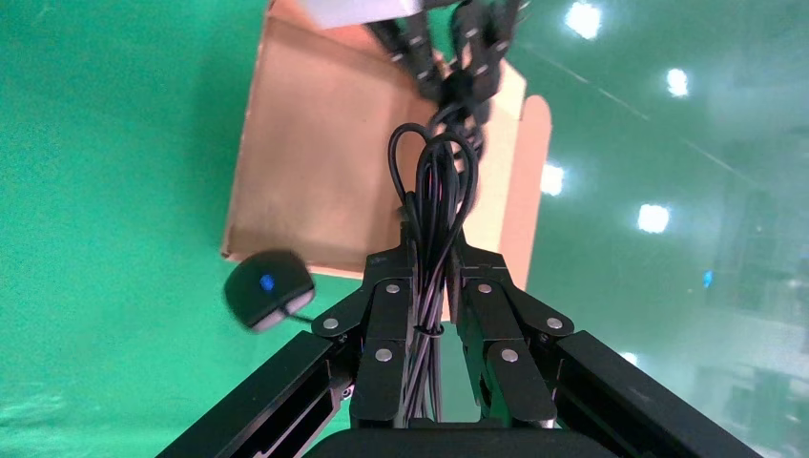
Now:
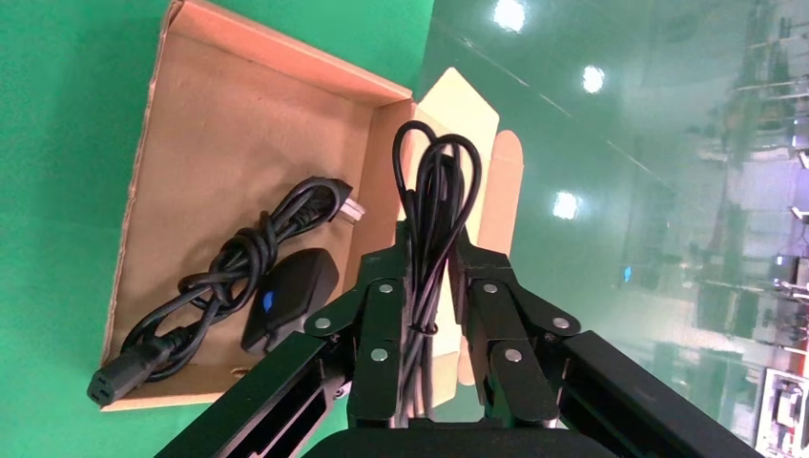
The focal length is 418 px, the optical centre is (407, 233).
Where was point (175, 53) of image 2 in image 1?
[272, 32]
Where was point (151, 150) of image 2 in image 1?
[256, 98]
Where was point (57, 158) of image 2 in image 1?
[200, 101]
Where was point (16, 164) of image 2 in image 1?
[178, 103]
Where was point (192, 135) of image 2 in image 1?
[282, 88]
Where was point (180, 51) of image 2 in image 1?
[276, 30]
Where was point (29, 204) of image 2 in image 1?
[184, 129]
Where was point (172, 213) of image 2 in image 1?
[268, 142]
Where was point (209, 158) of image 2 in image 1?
[293, 106]
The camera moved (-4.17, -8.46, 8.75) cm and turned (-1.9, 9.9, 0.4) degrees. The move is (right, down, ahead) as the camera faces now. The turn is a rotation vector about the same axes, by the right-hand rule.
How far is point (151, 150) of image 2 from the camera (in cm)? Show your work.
Match in image 1: (256, 98)
Lens distortion: small
Without the rotation = (256, 98) rotated by (1.9, -9.9, -0.4) degrees = (164, 72)
Shift in y = 72 - 150 = -78 px
Pixels from centre = 72 - 233 = -161 px
Depth = (focal length · move down - pixels from centre · move ahead) / shift = (418 · (-8.46) - (-161) · 8.75) / (-78) = (-3536.28 - (-1408.75)) / (-78) = -2127.53 / (-78) = 27.3 cm
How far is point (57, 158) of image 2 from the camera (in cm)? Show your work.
Match in image 1: (200, 101)
Lens distortion: small
Without the rotation = (200, 101) rotated by (1.9, -9.9, -0.4) degrees = (96, 72)
Shift in y = 72 - 158 = -86 px
Pixels from centre = 72 - 233 = -161 px
Depth = (focal length · move down - pixels from centre · move ahead) / shift = (418 · (-8.46) - (-161) · 8.75) / (-86) = (-3536.28 - (-1408.75)) / (-86) = -2127.53 / (-86) = 24.7 cm
